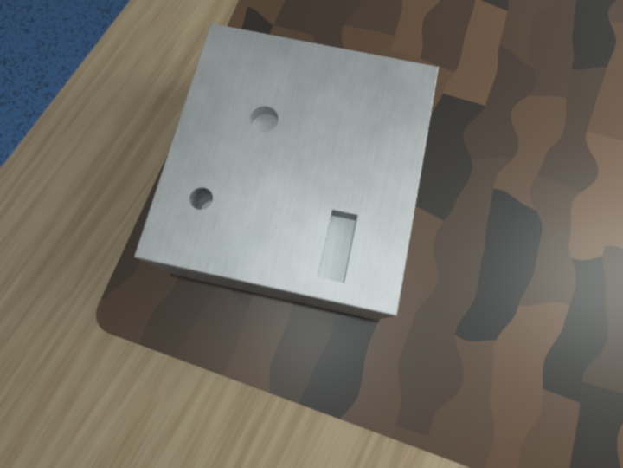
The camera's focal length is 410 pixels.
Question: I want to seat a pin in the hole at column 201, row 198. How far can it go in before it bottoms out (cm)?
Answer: 2.4

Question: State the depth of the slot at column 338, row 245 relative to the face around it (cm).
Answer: 1.2

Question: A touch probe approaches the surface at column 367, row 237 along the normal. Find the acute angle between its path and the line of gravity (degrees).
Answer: 0

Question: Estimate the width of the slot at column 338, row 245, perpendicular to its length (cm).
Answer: 1.5

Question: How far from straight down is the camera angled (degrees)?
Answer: 14

